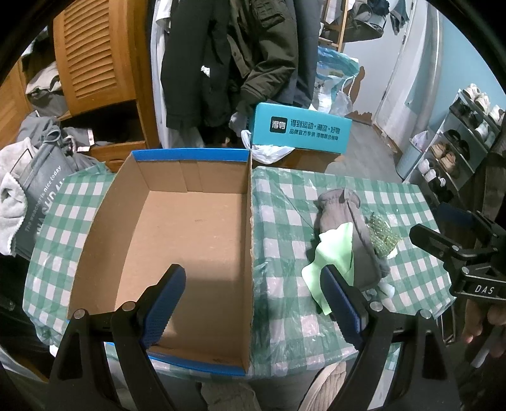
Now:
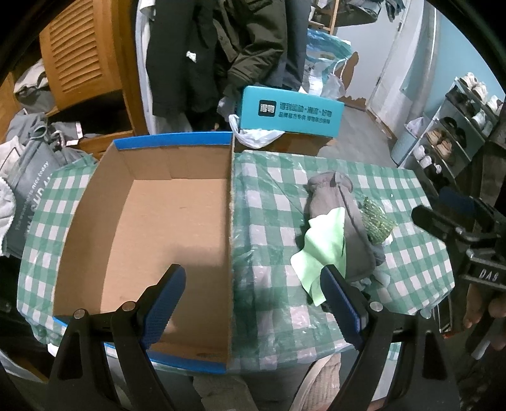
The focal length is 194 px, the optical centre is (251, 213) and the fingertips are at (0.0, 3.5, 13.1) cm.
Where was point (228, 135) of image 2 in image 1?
[246, 152]
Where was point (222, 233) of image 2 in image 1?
[237, 246]
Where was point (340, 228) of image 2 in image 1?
[348, 242]
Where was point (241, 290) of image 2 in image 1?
[255, 300]
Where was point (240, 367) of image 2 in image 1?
[252, 373]
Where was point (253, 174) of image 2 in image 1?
[266, 189]
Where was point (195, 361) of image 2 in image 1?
[213, 365]
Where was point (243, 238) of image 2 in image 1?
[257, 250]
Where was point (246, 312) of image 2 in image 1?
[259, 321]
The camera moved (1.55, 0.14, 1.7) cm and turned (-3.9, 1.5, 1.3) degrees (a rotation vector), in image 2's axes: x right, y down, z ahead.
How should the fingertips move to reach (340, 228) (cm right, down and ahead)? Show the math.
In image 1: (348, 242)
Lens distortion: too large to triangulate
Depth by eye ~ 27.9 cm
Right of the camera ~ 13.8 cm
Down from the camera ~ 2.3 cm
Offset = (right, down, depth) - fingertips = (13.8, 2.3, 27.9) - (0.0, 3.5, 13.1) = (13.8, -1.2, 14.8) cm
Is that point where the fingertips would close? no
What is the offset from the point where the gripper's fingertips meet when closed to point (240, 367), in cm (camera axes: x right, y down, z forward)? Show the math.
In image 1: (252, 373)
Lens distortion: too large to triangulate
Depth by eye ~ 19.9 cm
Right of the camera ~ -1.6 cm
Down from the camera ~ 20.7 cm
Offset = (right, down, depth) - fingertips = (-1.6, 20.7, 19.9) - (0.0, 3.5, 13.1) = (-1.6, 17.2, 6.8) cm
Is that point where the fingertips would close? no
